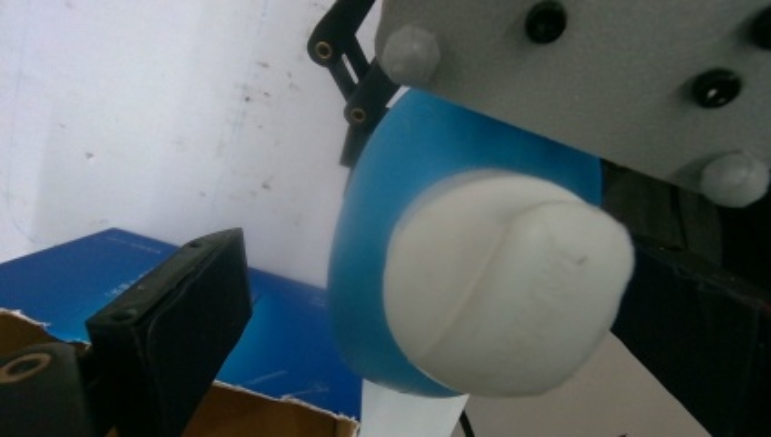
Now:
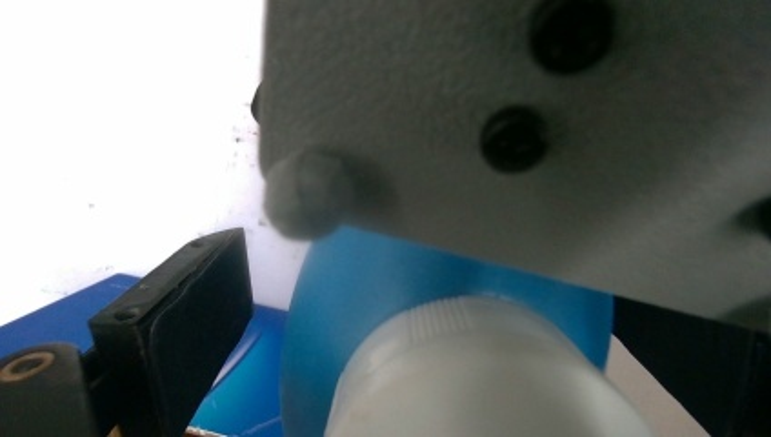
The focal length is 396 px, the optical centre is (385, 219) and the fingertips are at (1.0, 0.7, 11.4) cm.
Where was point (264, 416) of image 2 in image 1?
[266, 370]
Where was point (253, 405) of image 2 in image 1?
[258, 360]
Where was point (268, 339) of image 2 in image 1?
[269, 301]
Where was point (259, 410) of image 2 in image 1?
[263, 364]
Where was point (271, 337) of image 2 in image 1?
[272, 301]
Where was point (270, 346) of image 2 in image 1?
[271, 307]
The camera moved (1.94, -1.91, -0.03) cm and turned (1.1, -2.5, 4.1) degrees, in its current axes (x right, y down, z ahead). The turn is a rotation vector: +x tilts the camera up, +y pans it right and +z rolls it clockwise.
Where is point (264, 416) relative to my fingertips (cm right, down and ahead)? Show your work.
Match in image 1: (266, 370)
Lens distortion: small
Corrected for the turn = (266, 370) rotated by (-1.1, 2.5, -4.1) degrees = (295, 384)
Disparity in y = 384 - 416 = -32 px
Pixels from centre = 384 - 219 = 165 px
Depth = (focal length * move down - pixels from centre * move ahead) / disparity = (396 * (-1.91) - 165 * (-0.03)) / (-32) = (-756.36 - (-4.95)) / (-32) = -751.41 / (-32) = 23.5 cm
Right of the camera ≈ -7.3 cm
Down from the camera ≈ 11.8 cm
Offset = (right, down, depth) - fingertips = (-7.3, 11.8, 23.5) - (1.0, 0.7, 11.4) = (-8.3, 11.1, 12.1) cm
Would the fingertips close on that exact spot? no
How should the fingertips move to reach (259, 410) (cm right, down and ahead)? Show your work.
Match in image 1: (263, 364)
Lens distortion: small
Corrected for the turn = (263, 364) rotated by (-1.1, 2.5, -4.1) degrees = (292, 379)
Disparity in x = 292 - 259 = 33 px
Pixels from centre = 292 - 385 = -93 px
Depth = (focal length * move right - pixels from centre * move ahead) / disparity = (396 * 1.94 - (-93) * (-0.03)) / 33 = (768.24 - 2.79) / 33 = 765.45 / 33 = 23.2 cm
Right of the camera ≈ -7.5 cm
Down from the camera ≈ 11.3 cm
Offset = (right, down, depth) - fingertips = (-7.5, 11.3, 23.2) - (1.0, 0.7, 11.4) = (-8.5, 10.6, 11.8) cm
Would the fingertips close on that exact spot? no
